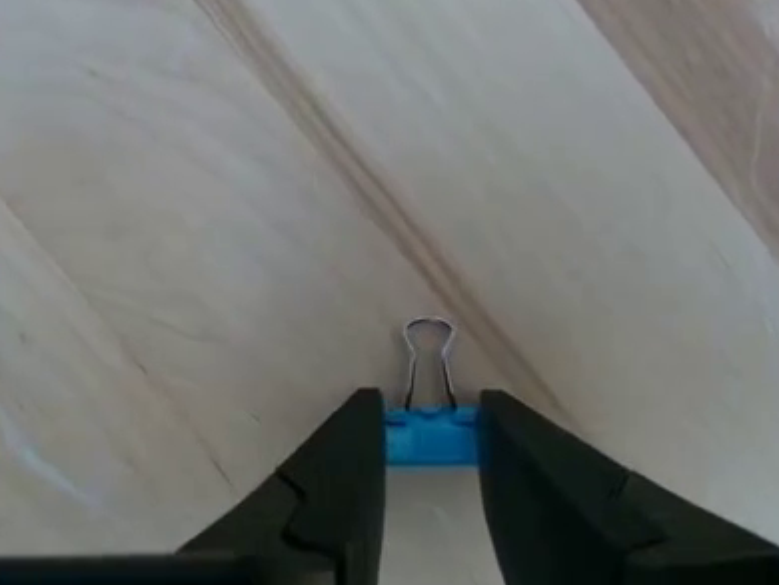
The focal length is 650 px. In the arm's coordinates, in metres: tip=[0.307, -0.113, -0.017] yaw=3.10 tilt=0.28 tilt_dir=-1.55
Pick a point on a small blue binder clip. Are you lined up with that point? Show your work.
Small blue binder clip: pixel (432, 438)
Going straight down, the gripper lands at: (422, 410)
Offset right in the image ≈ 0.001 m
Offset up in the image ≈ -0.002 m
Image right, in the arm's axes = (cos(yaw), sin(yaw)) = (cos(3.10), sin(3.10)) = (-0.999, 0.042)
Image up, in the arm's axes = (-sin(yaw), cos(yaw)) = (-0.042, -0.999)
Move = offset right × image right + offset up × image up = 0.001 × (-0.999, 0.042) + (-0.002) × (-0.042, -0.999) = (-0.001, 0.002) m
Goal = tip + move = (0.307, -0.113) + (-0.001, 0.002) = (0.306, -0.111) m
Length of the move = √((-0.001)² + 0.002²) = 0.002 m
Lined up (within 0.02 m)? 0.002 < 0.02, so yes
